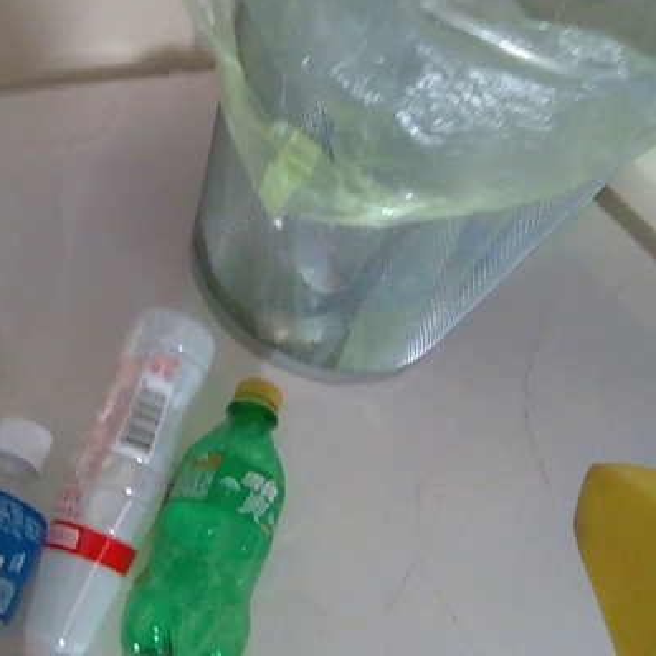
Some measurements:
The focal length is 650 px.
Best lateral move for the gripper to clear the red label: right.
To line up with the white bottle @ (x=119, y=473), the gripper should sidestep left.
